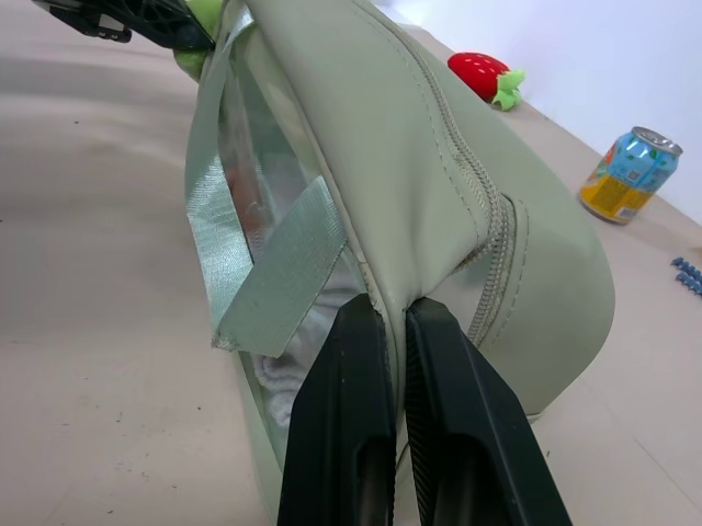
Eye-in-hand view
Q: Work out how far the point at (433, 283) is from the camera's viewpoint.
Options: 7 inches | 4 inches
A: 4 inches
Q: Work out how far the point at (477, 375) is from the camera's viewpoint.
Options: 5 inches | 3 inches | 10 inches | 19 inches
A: 3 inches
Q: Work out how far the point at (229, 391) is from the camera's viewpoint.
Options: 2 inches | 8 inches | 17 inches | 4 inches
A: 8 inches
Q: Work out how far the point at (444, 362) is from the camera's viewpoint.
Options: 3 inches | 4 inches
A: 3 inches
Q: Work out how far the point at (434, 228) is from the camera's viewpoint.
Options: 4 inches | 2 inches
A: 4 inches
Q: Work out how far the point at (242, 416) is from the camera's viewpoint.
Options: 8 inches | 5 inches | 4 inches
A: 8 inches
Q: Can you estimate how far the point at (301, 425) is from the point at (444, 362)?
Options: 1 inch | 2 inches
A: 1 inch
